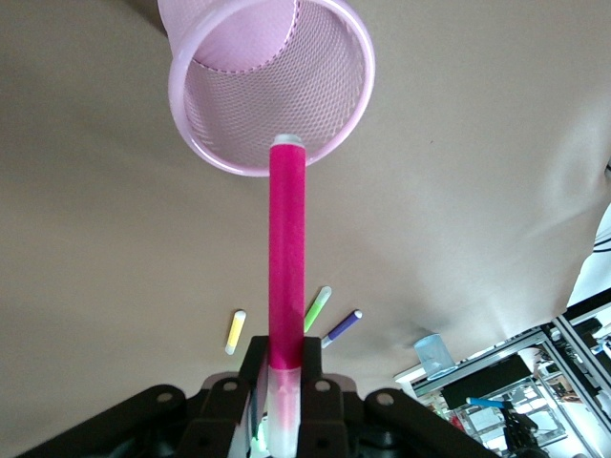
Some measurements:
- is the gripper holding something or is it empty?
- holding something
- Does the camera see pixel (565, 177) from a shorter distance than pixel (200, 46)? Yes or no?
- no
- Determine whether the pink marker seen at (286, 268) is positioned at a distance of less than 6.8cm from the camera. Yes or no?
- no
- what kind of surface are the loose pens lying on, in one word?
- table
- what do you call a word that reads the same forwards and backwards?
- a palindrome
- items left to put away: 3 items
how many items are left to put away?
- there are 3 items left to put away.
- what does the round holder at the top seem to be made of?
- mesh, maybe metal
